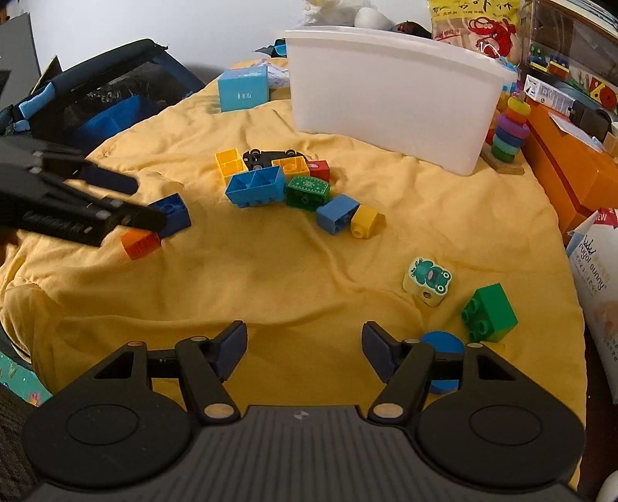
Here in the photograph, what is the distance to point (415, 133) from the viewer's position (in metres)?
0.28

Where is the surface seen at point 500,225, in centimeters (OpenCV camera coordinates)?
(17.8, -3.1, 22.0)

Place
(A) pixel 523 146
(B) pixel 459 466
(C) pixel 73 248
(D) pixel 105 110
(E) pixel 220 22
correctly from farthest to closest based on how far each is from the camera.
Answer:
(E) pixel 220 22
(D) pixel 105 110
(A) pixel 523 146
(C) pixel 73 248
(B) pixel 459 466

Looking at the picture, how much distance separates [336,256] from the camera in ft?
0.66

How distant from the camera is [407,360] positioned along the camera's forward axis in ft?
0.26

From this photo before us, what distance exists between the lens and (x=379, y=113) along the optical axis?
0.28 meters

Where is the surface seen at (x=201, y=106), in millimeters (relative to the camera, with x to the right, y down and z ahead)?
(-170, -248, 398)

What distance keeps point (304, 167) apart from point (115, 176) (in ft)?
0.55

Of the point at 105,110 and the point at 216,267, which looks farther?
the point at 105,110

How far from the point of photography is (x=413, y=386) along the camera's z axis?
0.207ft

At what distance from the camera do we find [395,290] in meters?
0.18

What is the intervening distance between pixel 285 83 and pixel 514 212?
42.6 cm

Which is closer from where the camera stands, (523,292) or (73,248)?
(523,292)

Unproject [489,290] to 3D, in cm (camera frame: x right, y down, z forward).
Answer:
(11.1, 1.9, 14.8)

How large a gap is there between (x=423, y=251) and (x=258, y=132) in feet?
0.82

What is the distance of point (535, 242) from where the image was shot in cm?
20.2

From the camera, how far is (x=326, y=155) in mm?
295

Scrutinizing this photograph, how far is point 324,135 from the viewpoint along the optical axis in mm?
318

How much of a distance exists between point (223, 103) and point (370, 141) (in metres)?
0.24

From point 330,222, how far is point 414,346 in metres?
0.14

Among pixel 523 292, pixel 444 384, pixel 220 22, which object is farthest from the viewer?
pixel 220 22

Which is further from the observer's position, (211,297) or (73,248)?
(73,248)

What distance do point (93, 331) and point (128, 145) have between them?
307 mm
